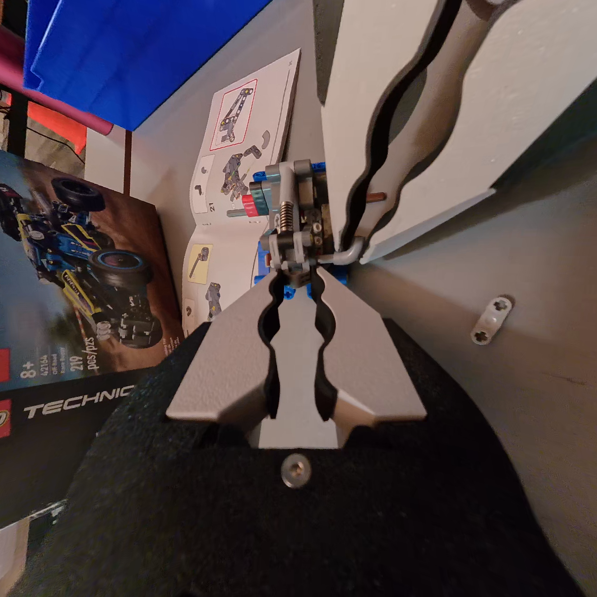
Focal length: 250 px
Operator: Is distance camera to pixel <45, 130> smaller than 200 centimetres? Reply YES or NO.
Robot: NO
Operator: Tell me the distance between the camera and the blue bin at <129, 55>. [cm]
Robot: About 24.6 centimetres.
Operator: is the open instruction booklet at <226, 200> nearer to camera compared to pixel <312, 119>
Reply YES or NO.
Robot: NO
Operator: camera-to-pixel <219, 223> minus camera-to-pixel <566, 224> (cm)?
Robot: Pixel <219, 223> sits 12.5 centimetres further back.
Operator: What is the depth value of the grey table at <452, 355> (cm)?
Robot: That's 12.8 centimetres.
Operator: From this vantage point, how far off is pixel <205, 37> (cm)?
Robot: Estimated at 23.8 centimetres.
